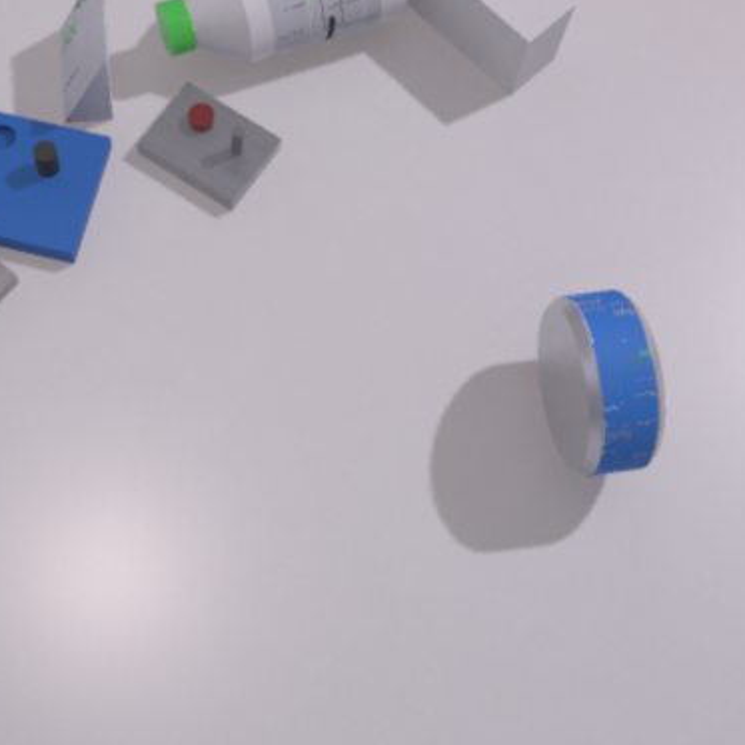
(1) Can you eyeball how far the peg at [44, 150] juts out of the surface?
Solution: approximately 18 mm
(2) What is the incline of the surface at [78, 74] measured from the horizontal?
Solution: approximately 67 degrees
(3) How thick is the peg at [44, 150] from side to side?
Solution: approximately 12 mm
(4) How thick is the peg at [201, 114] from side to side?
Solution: approximately 14 mm
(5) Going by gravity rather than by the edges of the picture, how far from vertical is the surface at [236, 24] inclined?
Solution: approximately 31 degrees
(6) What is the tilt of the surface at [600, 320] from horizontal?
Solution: approximately 23 degrees
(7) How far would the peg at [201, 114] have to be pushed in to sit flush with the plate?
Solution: approximately 7 mm
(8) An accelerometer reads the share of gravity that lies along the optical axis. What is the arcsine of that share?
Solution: approximately 69 degrees
